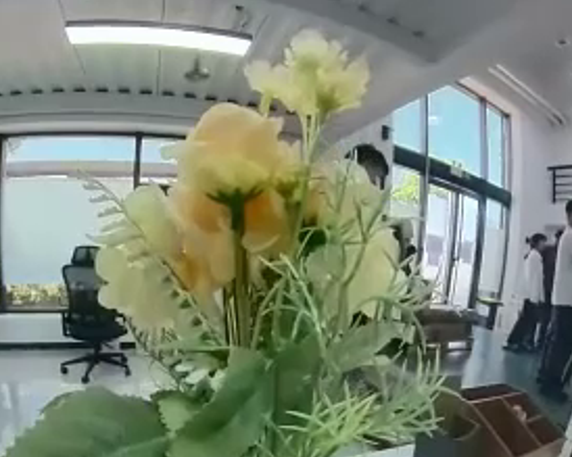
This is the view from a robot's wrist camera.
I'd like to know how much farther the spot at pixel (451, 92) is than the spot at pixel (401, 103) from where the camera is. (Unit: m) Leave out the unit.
2.69

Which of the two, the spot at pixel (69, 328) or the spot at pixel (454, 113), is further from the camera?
spot at pixel (454, 113)

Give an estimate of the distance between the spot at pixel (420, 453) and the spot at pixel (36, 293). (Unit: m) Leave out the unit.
3.96

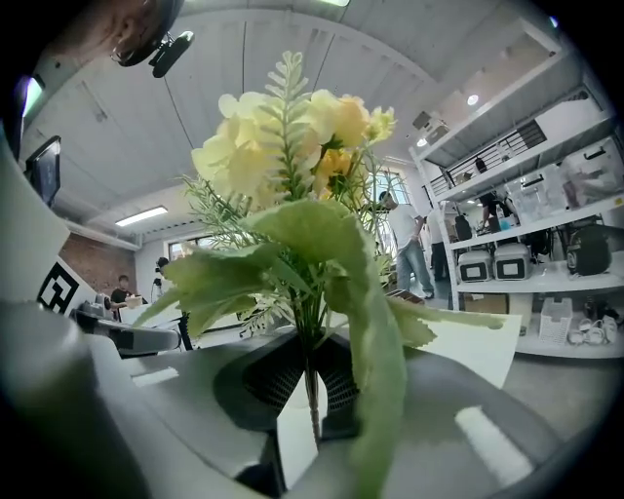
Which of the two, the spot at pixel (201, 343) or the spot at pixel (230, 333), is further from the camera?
spot at pixel (230, 333)

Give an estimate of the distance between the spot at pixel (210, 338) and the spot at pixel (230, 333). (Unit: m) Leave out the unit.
0.47

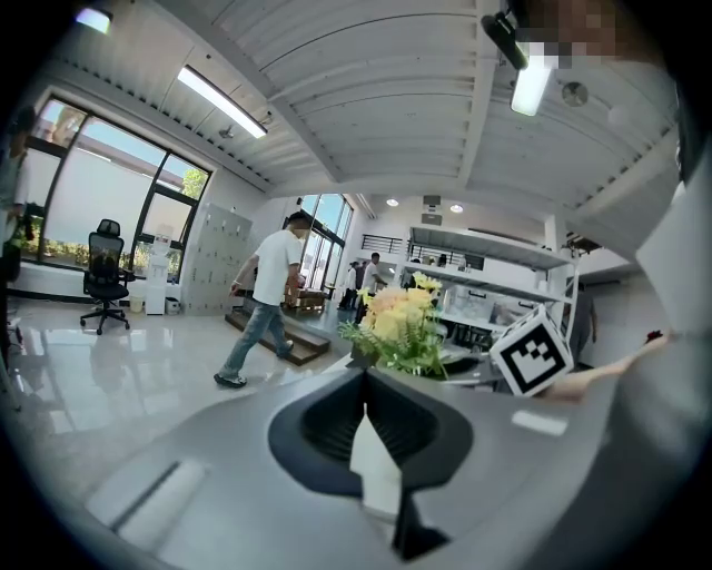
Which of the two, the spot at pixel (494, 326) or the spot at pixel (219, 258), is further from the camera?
spot at pixel (219, 258)

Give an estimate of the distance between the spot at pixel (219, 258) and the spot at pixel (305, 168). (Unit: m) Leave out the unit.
2.12

